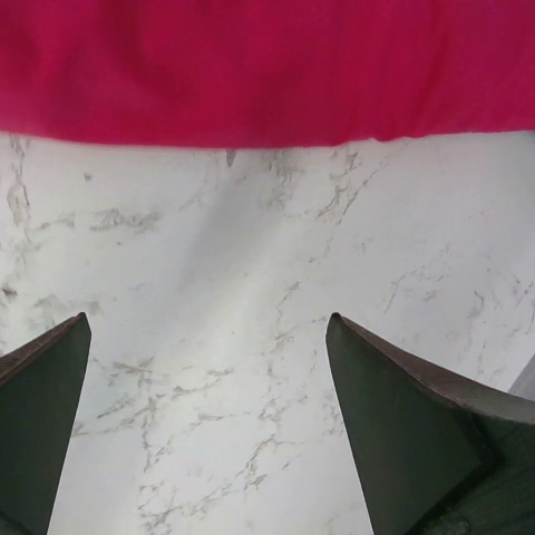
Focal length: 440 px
Q1. distance from camera to the red t-shirt at (214, 67), in mm?
A1. It's 215 millimetres away.

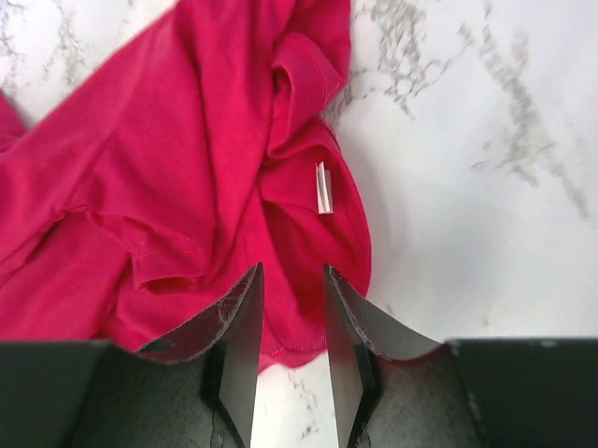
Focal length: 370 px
Q2. distance from camera to the white label at (322, 187), in mm?
A2. It's 197 millimetres away.

